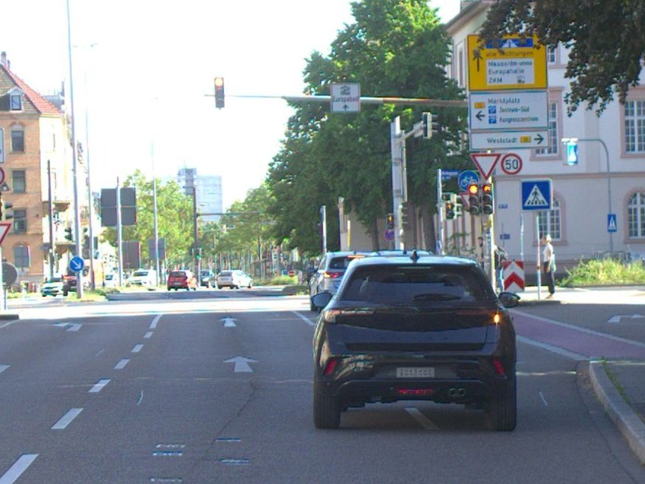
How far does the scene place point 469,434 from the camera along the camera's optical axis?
70.5ft

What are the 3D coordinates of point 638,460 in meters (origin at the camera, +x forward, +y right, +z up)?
(18.83, 2.35, -1.61)

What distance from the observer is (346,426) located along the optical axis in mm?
21425

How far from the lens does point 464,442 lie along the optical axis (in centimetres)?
2041

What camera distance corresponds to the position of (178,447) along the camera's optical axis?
64.9ft

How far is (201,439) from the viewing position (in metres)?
20.7

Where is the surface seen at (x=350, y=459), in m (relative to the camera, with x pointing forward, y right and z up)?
(18.65, 0.21, -1.60)

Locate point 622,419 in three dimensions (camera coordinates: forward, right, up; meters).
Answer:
(23.44, 2.78, -1.64)

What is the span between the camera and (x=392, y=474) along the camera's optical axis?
17674mm

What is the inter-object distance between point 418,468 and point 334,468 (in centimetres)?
62

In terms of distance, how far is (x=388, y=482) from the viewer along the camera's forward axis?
1711 centimetres

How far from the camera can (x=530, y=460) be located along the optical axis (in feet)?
62.6

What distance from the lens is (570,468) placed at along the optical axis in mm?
18223
